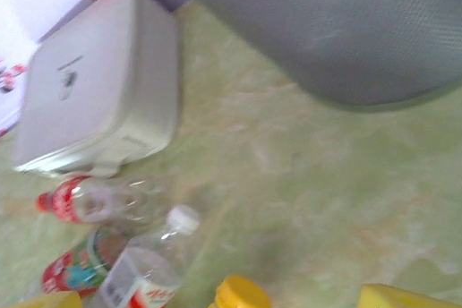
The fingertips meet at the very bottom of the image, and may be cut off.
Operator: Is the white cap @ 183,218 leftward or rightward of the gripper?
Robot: Left
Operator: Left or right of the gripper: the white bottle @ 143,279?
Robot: Left
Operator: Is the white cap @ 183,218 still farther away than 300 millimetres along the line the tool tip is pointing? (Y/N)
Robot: N
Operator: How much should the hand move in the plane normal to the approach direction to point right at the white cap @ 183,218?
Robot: 31 millimetres left, 121 millimetres down
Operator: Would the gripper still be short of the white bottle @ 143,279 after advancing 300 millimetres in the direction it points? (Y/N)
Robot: N
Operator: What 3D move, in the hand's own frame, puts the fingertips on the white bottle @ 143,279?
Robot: 69 millimetres left, 167 millimetres down, 191 millimetres forward
